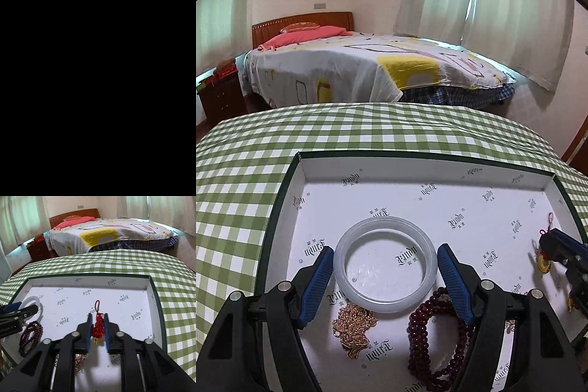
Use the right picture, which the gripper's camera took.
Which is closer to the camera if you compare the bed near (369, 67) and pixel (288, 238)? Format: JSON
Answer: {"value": "pixel (288, 238)"}
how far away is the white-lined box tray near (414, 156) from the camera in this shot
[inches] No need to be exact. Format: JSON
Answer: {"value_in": 7}
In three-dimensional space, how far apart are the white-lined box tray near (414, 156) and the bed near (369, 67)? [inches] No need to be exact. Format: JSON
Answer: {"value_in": 12}
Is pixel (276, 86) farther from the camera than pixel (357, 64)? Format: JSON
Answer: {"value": true}
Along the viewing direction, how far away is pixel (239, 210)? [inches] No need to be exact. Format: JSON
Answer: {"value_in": 6}
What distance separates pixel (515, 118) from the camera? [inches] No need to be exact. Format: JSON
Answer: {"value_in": 50}
